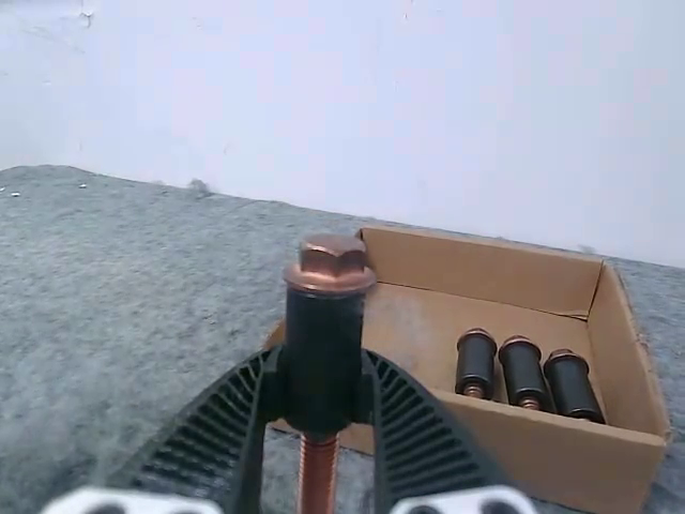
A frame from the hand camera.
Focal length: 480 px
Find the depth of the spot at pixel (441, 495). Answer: 7.6cm
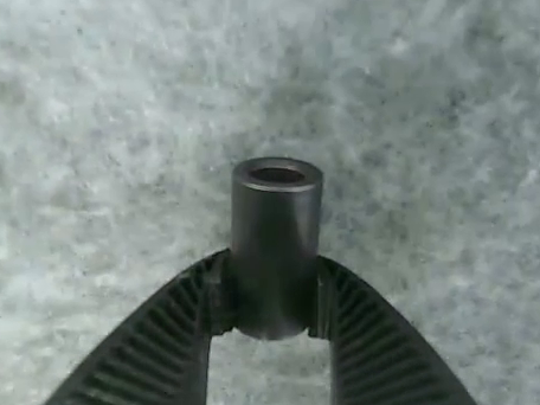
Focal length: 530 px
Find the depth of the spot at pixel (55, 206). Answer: 13.4cm
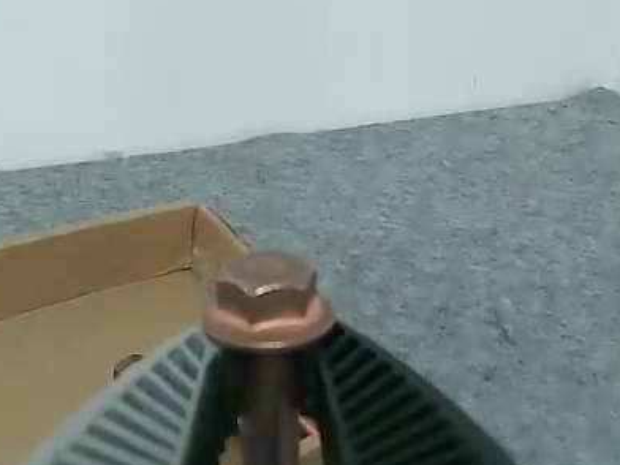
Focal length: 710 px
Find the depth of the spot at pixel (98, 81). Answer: 45.5cm
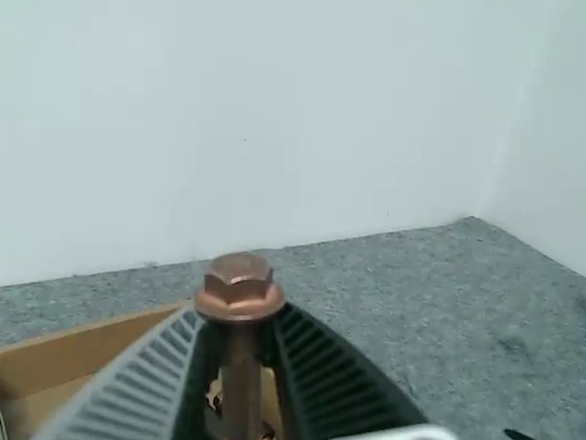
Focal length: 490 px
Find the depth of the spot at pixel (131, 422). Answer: 7.8cm
